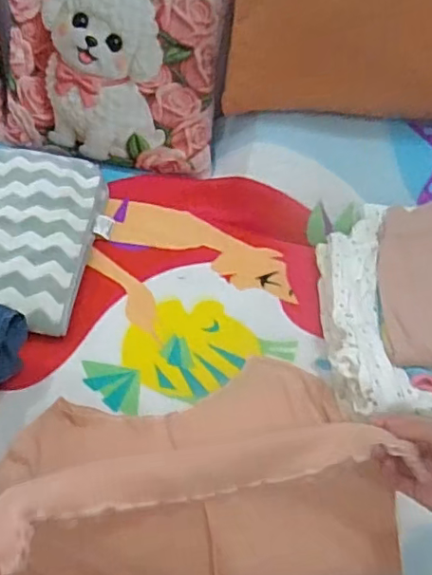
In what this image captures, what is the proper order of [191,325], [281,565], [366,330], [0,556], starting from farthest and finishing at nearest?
[191,325] > [366,330] > [281,565] > [0,556]

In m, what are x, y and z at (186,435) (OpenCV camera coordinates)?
(-0.037, 0.178, 0.664)

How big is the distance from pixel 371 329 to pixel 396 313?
0.145ft

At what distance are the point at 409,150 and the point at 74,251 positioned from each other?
508mm

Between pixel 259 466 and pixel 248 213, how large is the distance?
49.9 centimetres

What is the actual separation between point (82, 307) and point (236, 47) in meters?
0.450

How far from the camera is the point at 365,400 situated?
64.1cm

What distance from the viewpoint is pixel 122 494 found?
445mm

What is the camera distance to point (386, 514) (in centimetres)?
53.8

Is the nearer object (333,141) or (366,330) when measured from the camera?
(366,330)

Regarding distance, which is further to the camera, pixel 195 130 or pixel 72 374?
pixel 195 130

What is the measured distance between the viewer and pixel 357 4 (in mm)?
769

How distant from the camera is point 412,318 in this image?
71.5 cm

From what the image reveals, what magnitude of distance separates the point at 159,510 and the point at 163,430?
20.9 centimetres

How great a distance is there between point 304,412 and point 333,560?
188 mm

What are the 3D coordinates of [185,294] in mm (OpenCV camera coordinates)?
(-47, 13, 814)

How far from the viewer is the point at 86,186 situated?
91.0cm

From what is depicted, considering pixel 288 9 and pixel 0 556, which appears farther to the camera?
pixel 288 9

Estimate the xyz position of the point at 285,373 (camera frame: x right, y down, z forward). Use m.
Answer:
(0.085, 0.111, 0.722)

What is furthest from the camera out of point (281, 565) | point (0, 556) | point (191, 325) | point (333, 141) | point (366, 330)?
point (333, 141)

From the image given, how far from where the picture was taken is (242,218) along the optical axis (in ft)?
3.011

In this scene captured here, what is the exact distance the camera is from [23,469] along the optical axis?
615 mm

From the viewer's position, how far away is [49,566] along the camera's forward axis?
48.6 cm
